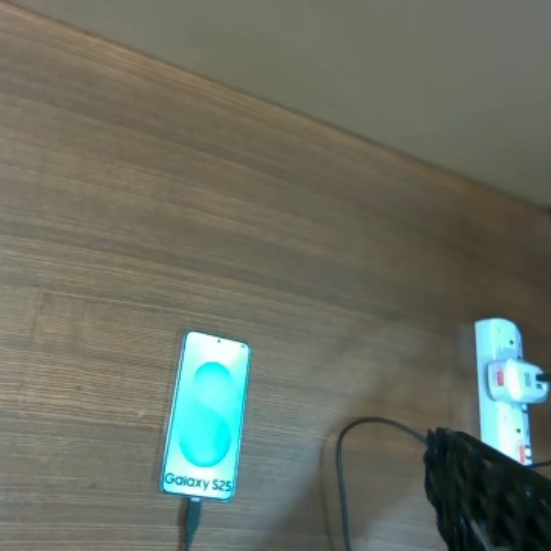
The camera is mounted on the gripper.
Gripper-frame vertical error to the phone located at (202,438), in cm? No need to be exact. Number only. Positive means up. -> -26
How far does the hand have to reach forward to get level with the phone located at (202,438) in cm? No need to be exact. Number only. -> 27
